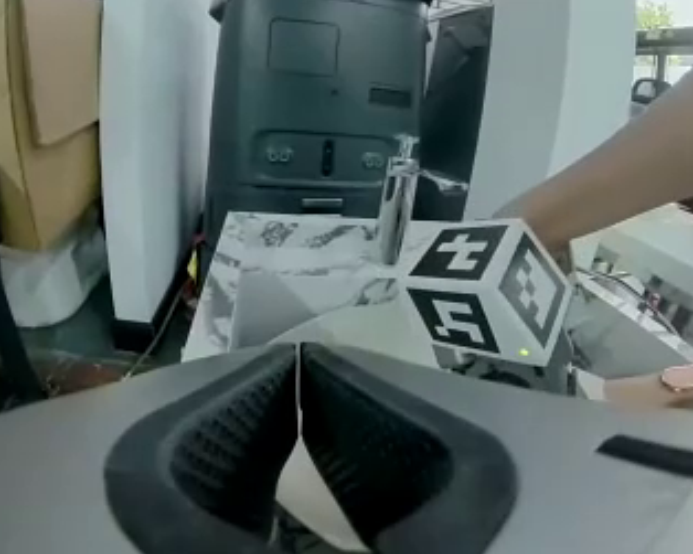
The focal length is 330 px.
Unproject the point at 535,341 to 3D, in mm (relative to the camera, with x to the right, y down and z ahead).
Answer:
(104, 39, 182)

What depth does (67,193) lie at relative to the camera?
20.40 inches

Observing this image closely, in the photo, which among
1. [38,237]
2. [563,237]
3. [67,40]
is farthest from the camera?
[38,237]

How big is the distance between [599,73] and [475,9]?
0.567 meters

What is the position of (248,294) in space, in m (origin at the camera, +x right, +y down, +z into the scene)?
(-0.122, 0.025, 0.417)

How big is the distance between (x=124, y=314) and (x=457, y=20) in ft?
4.469

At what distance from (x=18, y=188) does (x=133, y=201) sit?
0.839 ft

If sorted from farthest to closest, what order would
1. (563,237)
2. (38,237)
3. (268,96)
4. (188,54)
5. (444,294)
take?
(188,54), (268,96), (38,237), (563,237), (444,294)

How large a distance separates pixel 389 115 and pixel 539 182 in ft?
1.268

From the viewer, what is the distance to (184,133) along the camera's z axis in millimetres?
851

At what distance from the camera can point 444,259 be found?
0.698 feet

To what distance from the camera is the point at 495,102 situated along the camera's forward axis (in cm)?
68.8

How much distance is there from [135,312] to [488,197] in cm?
92.4

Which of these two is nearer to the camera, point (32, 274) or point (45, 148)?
point (45, 148)

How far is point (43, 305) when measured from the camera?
783 mm

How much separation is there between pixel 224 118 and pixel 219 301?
0.611 meters

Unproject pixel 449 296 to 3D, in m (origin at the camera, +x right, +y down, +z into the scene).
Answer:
(0.059, 0.013, 0.197)

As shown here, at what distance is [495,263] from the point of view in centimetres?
18.3

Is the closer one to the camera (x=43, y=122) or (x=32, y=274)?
(x=43, y=122)

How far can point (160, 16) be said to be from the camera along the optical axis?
521 millimetres

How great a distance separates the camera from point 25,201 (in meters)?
0.421

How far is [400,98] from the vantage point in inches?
29.56

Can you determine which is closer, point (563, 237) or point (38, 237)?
point (563, 237)
